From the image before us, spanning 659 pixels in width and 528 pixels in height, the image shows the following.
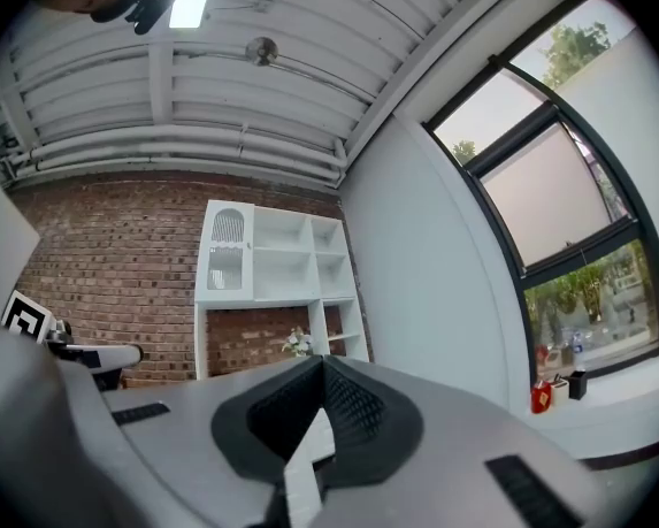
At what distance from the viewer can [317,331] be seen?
3.523 feet

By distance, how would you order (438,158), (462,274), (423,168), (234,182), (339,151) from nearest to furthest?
(462,274) → (438,158) → (423,168) → (234,182) → (339,151)

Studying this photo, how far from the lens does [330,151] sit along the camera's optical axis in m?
1.808

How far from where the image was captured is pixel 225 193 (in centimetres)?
133.4

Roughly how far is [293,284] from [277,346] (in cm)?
45.8

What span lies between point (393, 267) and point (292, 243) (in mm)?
816

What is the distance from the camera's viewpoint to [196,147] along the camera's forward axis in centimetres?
103.8

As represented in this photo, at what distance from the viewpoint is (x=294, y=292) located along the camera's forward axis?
4.062 feet

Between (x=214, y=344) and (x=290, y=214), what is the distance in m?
1.023

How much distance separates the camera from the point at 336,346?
4.198 feet

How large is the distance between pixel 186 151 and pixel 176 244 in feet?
2.549

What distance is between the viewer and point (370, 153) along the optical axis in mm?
1560

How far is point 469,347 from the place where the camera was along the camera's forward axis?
0.758m

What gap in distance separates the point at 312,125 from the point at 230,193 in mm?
1042

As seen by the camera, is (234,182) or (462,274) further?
(234,182)

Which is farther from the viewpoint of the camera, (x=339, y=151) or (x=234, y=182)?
(x=339, y=151)

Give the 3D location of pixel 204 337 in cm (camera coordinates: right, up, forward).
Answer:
(-72.7, -42.5, 82.4)

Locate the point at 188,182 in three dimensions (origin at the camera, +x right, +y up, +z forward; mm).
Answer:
(-1229, 731, 1189)

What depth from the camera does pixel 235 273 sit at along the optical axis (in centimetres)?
91.7

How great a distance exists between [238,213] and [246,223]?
0.310 feet

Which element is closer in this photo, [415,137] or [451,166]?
[451,166]

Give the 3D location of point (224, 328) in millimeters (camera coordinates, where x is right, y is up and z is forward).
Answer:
(-677, -416, 978)

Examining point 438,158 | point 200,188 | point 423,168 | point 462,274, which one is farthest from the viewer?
point 200,188
